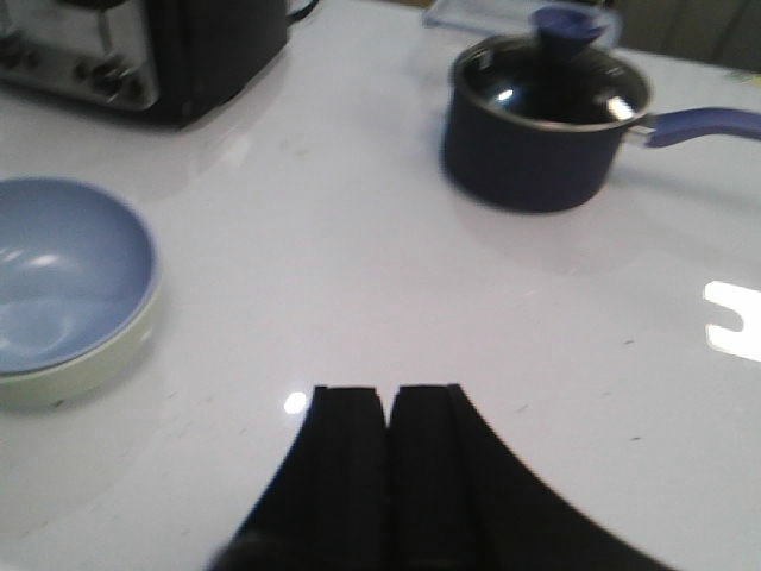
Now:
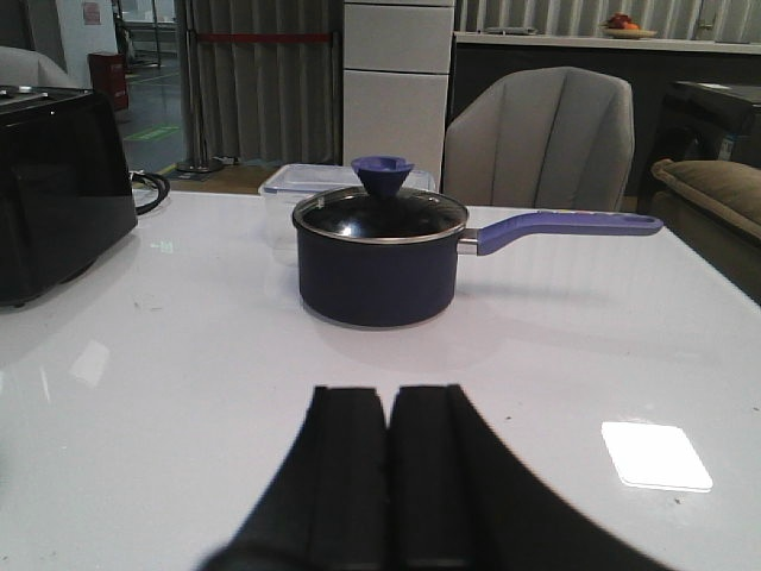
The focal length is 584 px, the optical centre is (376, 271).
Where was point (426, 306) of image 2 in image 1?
[571, 196]
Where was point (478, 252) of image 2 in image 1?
[647, 143]
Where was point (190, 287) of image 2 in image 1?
[336, 127]
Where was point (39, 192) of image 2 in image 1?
[202, 12]
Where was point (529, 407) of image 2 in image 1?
[655, 335]
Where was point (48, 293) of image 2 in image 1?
[207, 113]
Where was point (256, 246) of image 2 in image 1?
[404, 83]
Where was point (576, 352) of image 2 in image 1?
[726, 279]
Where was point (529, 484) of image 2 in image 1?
on the gripper
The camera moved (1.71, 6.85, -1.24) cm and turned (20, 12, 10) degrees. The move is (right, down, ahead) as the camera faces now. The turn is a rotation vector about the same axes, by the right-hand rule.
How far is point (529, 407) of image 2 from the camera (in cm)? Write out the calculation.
In image 1: (655, 335)
Lens distortion: small
Without the rotation = (655, 335) rotated by (-20, -12, -10) degrees = (558, 502)
Shift in y = 502 − 407 = 95 px
Pixels from centre = 502 − 271 = 231 px
Depth = (focal length × move down − pixels from centre × move ahead) / shift = (584 × 6.85 − 231 × (-1.24)) / 95 = (4000.4 − (-286.44)) / 95 = 4286.84 / 95 = 45.1 cm
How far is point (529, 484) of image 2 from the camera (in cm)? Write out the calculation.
In image 1: it moves with the camera, so can't triangulate
Depth ≈ 8.4 cm
